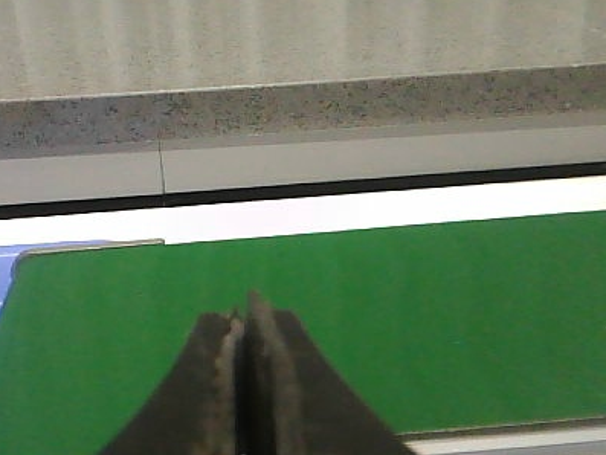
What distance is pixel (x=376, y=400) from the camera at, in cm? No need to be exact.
about 29 centimeters
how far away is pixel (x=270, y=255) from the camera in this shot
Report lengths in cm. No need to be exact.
about 38 centimeters
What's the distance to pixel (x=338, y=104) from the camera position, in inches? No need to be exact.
about 22 inches
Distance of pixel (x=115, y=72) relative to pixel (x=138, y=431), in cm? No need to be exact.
about 54 centimeters
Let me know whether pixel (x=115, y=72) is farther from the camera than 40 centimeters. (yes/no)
yes
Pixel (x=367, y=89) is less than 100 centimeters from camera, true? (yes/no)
yes
